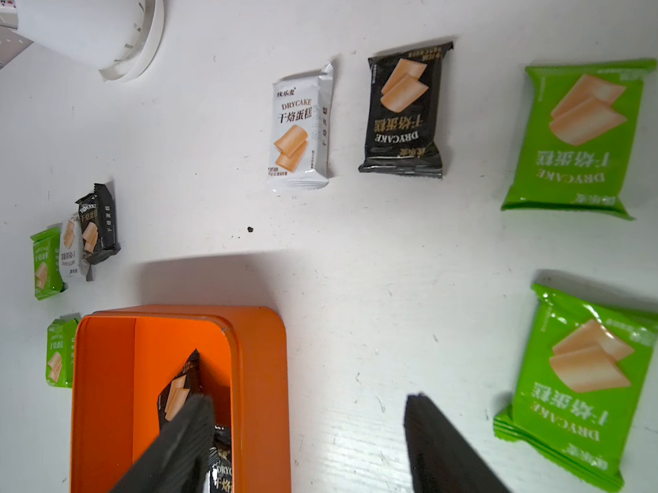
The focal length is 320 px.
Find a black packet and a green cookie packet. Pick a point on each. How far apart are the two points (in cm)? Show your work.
Black packet: pixel (401, 151), depth: about 20.1 cm
Green cookie packet: pixel (48, 277), depth: about 40.3 cm
Gap in the image plane: about 39.7 cm
Depth gap = 40.3 - 20.1 = 20.2 cm
Distance = sqrt(gap in the image plane^2 + depth gap^2) = sqrt(39.7^2 + 20.2^2) = 44.5 cm
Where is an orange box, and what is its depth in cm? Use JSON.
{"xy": [134, 345], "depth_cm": 32.9}
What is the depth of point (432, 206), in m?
0.204
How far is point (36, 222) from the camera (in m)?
0.461
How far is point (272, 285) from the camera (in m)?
0.257
